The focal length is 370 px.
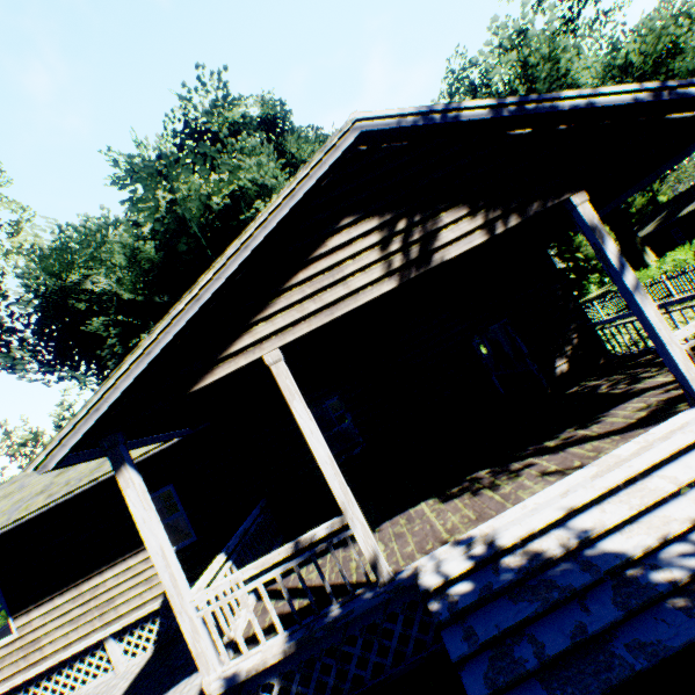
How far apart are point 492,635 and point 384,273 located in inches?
174

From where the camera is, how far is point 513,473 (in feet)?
20.7

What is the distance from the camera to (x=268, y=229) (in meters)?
4.86

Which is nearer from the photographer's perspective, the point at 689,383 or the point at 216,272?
the point at 216,272

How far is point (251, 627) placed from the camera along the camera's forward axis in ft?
18.8

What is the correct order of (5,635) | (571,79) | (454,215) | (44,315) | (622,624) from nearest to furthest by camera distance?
(622,624), (454,215), (5,635), (44,315), (571,79)

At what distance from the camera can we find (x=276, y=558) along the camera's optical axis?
4906 millimetres

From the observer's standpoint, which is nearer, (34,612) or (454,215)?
(454,215)

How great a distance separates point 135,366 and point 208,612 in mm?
3339

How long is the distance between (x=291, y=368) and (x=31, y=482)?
10545mm

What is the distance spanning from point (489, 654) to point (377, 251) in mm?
4962

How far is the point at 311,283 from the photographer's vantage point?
531 cm

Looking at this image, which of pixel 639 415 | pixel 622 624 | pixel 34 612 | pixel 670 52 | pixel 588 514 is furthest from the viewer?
pixel 670 52

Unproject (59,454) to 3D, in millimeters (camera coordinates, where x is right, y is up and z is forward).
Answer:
(-3531, -1299, 4481)

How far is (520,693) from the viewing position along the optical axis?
3.61 metres

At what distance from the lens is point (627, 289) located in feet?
17.7

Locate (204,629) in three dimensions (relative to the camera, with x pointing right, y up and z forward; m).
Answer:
(-1.88, -3.69, 4.84)

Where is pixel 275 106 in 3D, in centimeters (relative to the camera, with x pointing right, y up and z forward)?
(-499, 1664, 2544)

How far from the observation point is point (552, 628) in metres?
3.86

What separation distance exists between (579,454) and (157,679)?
31.6 ft

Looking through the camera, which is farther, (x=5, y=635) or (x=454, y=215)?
(x=5, y=635)

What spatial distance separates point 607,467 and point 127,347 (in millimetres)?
19736

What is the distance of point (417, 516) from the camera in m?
6.59
